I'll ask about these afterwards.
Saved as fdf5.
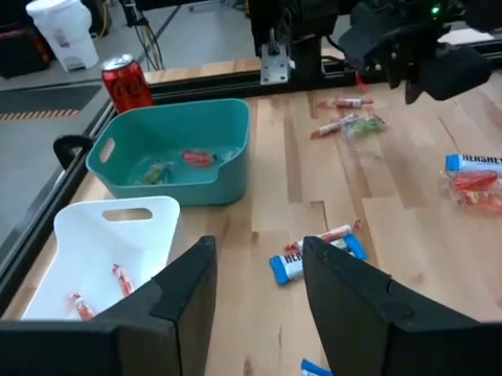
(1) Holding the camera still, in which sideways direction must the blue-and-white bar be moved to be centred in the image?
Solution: left
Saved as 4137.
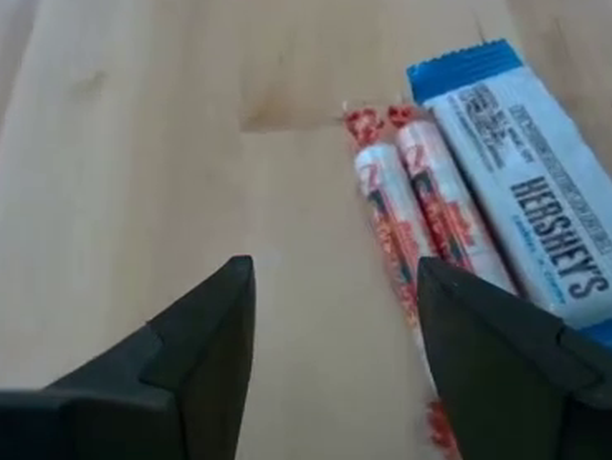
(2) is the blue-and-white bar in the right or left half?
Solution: right
